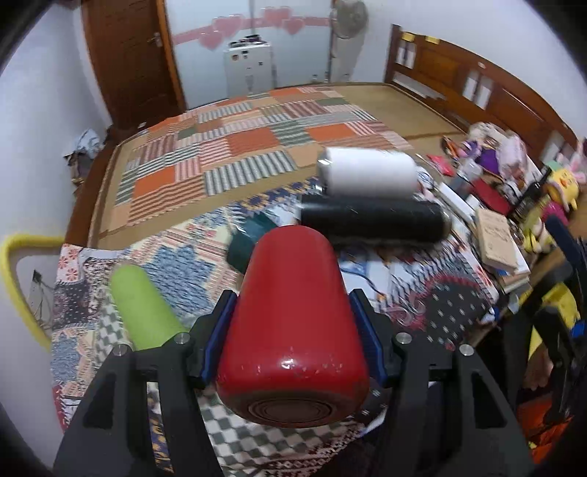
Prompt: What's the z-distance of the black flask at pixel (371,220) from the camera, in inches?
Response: Approximately 9.6 in.

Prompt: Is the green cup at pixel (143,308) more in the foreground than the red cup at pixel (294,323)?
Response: nope

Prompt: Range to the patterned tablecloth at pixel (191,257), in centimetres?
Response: I'd say 29.0 cm.

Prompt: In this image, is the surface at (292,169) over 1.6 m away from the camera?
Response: nope

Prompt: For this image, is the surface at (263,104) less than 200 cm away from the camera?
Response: yep

